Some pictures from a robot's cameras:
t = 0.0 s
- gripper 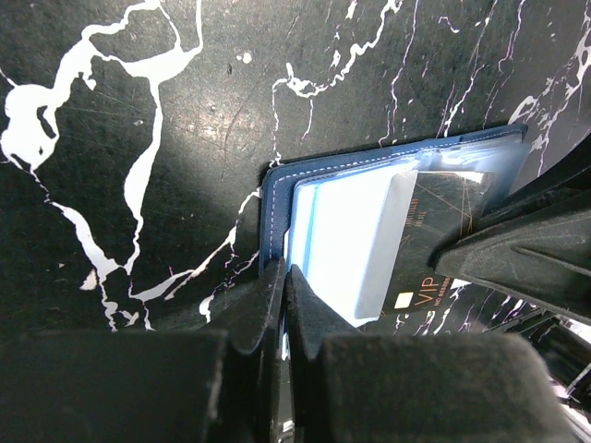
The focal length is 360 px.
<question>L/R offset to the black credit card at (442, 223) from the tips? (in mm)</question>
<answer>right by 76 millimeters</answer>
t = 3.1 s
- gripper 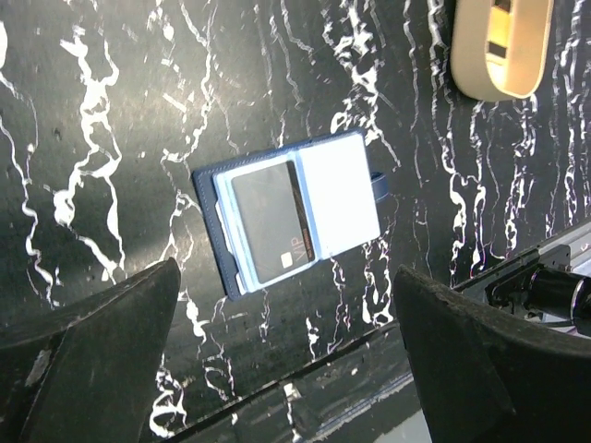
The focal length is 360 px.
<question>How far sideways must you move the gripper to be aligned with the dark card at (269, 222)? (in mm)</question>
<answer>left by 13 millimeters</answer>
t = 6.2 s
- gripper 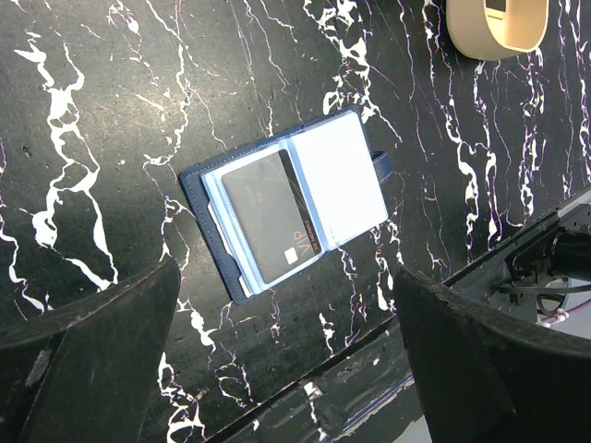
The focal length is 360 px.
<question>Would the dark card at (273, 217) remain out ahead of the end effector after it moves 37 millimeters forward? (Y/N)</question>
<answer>Y</answer>
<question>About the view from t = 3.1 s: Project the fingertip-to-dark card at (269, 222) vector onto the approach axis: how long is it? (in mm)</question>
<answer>98 millimeters</answer>
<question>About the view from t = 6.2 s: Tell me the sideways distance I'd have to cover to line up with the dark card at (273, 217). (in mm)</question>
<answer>left by 10 millimeters</answer>
